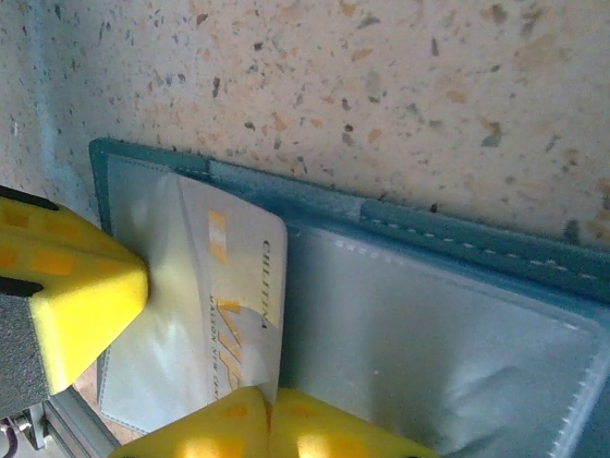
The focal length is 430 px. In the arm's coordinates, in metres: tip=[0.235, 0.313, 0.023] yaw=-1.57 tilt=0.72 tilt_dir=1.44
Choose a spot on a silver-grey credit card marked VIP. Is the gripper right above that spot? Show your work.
Silver-grey credit card marked VIP: at (240, 280)
Where the gripper would land: (297, 387)
Offset right in the image ~ -0.013 m
Offset up in the image ~ 0.025 m
Image right, in the arm's axes = (cos(yaw), sin(yaw)) = (cos(-1.57), sin(-1.57)) = (0.001, -1.000)
Image up, in the arm's axes = (-sin(yaw), cos(yaw)) = (1.000, 0.001)
Move = offset right * image right + offset up * image up = -0.013 * (0.001, -1.000) + 0.025 * (1.000, 0.001) = (0.025, 0.013) m
Target = tip + move = (0.235, 0.313) + (0.025, 0.013) = (0.260, 0.326) m
Distance to move = sqrt(0.025**2 + 0.013**2) = 0.028 m
Lined up (within 0.02 m)? 0.028 >= 0.02, so no
